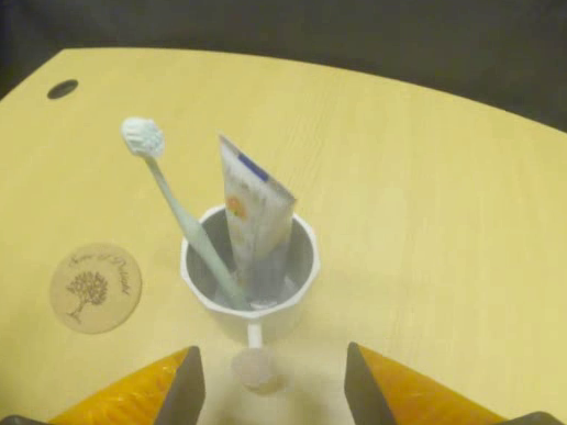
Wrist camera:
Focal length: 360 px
Prompt: If you measured straight from pixel column 425, row 197 to pixel column 44, row 286 with a ruler, what would you get? Use inches. Digits only.
Response: 14.9

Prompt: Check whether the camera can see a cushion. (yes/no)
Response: No

Prompt: Where in the image can you see the desktop? If it isn't there, say "absent".
Response: column 453, row 252

Prompt: What's the 3D distance pixel column 289, row 33 to the coaster at column 97, row 288? Use inches. Digits only. If it isn't there, say "absent".
Response: 19.3

Prompt: Give the pixel coordinates of the cup. If it isn't there, say "absent".
Response: column 252, row 272

